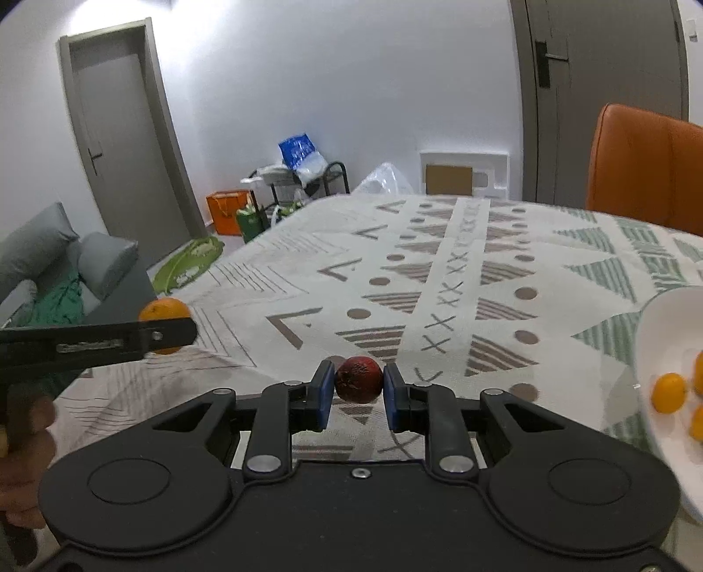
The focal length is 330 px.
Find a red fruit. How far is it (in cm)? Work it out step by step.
Location: (360, 376)
Edge pixels: (358, 356), (358, 402)
Span in pixels = 402 - 356 = 46 px
Actual span ~ 1.9 cm
Distance = focal length * actual span / span in pixels = 330 * 1.9 / 46 = 13.6 cm
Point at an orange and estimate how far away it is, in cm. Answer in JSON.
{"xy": [164, 308], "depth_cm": 19.6}
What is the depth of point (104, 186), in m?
1.740
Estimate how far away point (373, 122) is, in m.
1.596
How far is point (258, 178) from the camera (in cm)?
187.1
